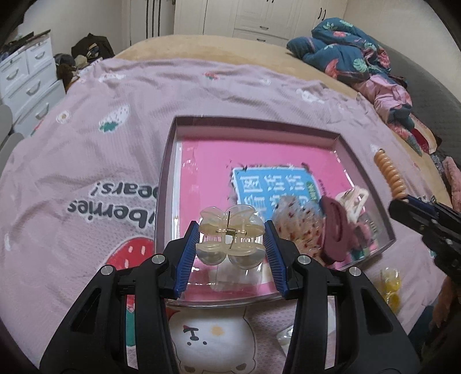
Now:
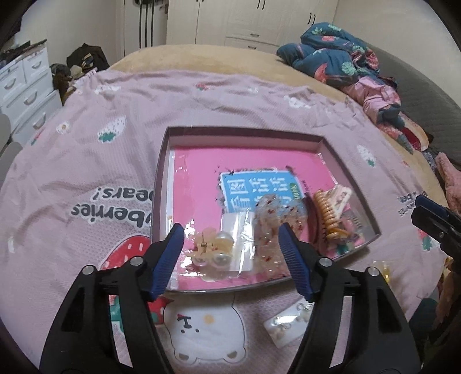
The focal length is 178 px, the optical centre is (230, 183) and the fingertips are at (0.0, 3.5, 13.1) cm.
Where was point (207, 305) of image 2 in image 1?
[216, 316]
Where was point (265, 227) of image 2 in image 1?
[284, 232]
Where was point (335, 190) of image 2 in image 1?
[353, 191]
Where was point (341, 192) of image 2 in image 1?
[358, 194]
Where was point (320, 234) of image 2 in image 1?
[336, 239]
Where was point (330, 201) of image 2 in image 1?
[348, 203]
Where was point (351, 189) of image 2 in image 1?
[367, 190]
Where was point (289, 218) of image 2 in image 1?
[307, 222]
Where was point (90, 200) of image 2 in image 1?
[88, 196]
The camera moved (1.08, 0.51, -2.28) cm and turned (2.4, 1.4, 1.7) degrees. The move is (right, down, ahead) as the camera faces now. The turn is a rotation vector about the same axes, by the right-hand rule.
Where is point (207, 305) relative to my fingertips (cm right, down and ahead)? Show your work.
Same point in image 1: (216, 316)
Lens distortion: too large to triangulate
Estimated depth ~ 14.6 cm
Right of the camera ~ -2.3 cm
Down from the camera ~ 12.2 cm
Offset = (right, down, depth) - fingertips = (-2.3, 12.2, 14.6) - (0.0, 3.5, 13.1) = (-2.3, 8.7, 1.5) cm
Would the fingertips close on that exact spot? no
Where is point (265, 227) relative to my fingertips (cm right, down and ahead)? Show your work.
Same point in image 1: (284, 232)
Lens distortion: too large to triangulate
Estimated depth ~ 17.9 cm
Right of the camera ~ 3.7 cm
Down from the camera ~ 4.6 cm
Offset = (right, down, depth) - fingertips = (3.7, 4.6, 17.9) - (0.0, 3.5, 13.1) = (3.7, 1.1, 4.8) cm
Would the fingertips close on that exact spot? no
